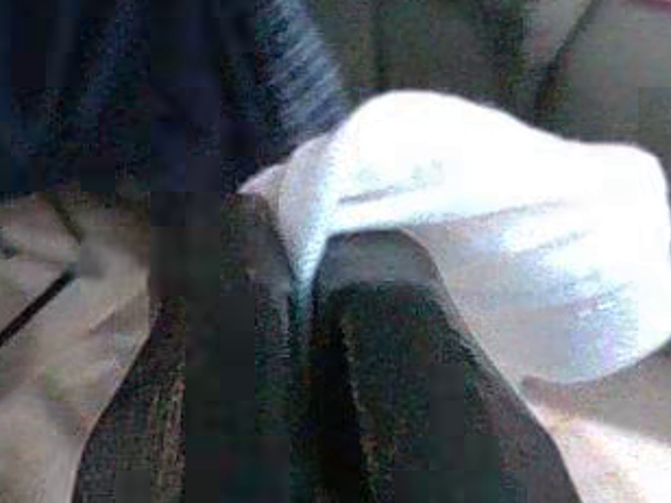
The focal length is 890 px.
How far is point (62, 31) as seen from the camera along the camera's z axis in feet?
2.008

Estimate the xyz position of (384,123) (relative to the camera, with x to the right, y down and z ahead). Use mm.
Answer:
(5, -13, 90)

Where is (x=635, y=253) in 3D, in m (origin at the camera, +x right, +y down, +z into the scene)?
(0.035, 0.000, 0.107)

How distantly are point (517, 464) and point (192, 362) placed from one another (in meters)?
0.024

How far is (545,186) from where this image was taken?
0.323ft

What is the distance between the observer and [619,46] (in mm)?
831

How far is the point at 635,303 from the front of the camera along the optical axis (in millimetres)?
111

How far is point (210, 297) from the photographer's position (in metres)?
0.071

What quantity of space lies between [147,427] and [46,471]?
0.988m

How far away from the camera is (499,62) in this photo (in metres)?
0.874

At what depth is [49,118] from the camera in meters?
0.628

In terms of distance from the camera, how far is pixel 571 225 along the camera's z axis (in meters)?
0.101

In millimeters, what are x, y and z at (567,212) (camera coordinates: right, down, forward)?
(25, -5, 101)

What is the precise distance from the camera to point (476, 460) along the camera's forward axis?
0.203 feet
